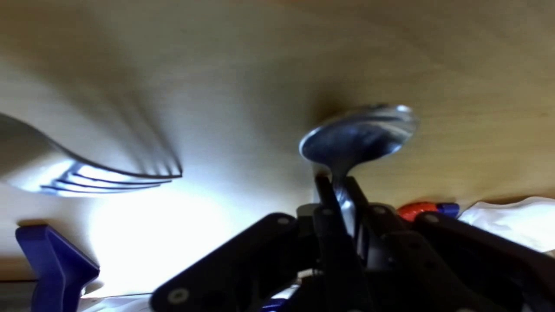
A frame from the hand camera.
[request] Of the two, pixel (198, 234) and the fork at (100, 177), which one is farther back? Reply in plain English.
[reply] I think pixel (198, 234).
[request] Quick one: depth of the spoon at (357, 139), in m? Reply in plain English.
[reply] The spoon at (357, 139) sits about 0.129 meters away.
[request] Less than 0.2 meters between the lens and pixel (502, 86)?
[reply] yes
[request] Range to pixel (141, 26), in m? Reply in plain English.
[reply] Pixel (141, 26) sits about 0.081 meters away.
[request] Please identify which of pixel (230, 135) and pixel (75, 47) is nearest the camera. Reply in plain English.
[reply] Pretty sure it's pixel (75, 47).
